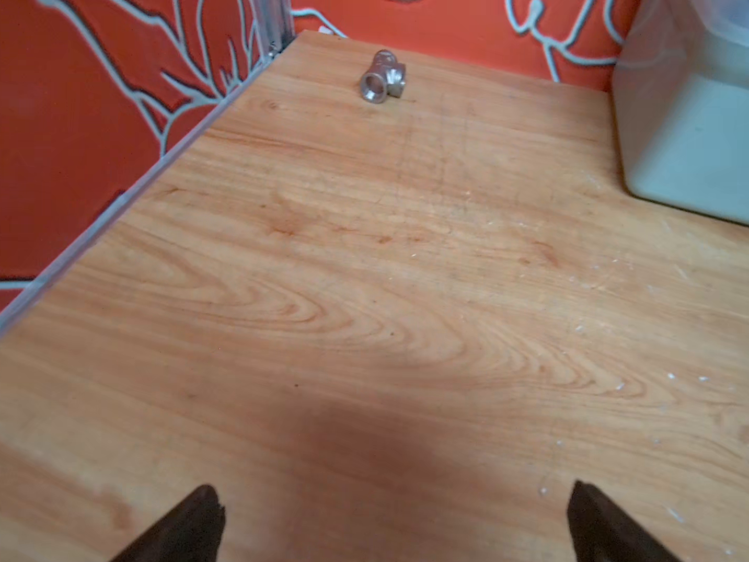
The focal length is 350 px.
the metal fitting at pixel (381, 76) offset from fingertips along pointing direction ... 31.2 cm
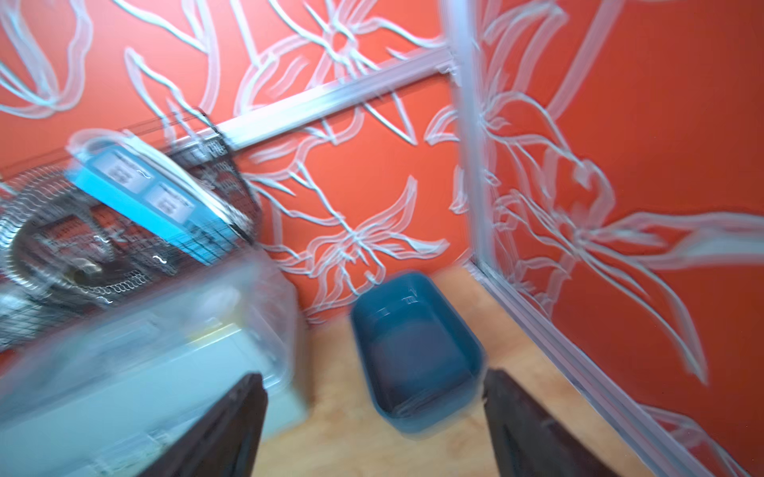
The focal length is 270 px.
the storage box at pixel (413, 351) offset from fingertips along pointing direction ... 26.3 cm
